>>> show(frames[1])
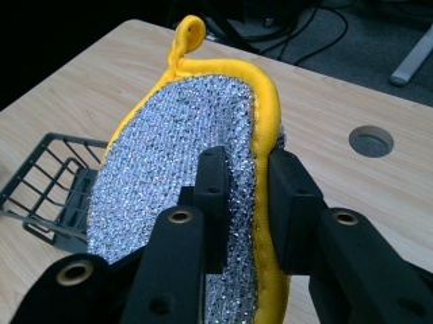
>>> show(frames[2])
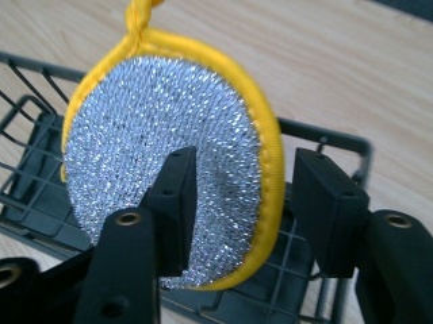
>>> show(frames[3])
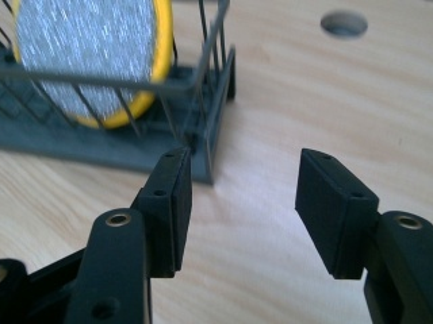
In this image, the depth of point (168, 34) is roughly 0.178 m.
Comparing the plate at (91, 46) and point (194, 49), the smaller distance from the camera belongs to the plate at (91, 46).
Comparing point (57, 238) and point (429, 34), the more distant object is point (429, 34).
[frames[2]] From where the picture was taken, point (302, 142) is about 0.242 m away.
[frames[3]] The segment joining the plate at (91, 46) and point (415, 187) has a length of 0.244 m.
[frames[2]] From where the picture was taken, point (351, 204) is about 0.071 m away.
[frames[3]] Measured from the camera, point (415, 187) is 0.213 m away.
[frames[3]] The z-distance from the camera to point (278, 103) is 0.265 m.
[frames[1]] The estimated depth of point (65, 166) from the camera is 0.330 m.
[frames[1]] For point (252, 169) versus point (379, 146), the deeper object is point (379, 146).
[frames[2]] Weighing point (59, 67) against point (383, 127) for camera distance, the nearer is point (59, 67).
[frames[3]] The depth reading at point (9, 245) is 0.220 m.
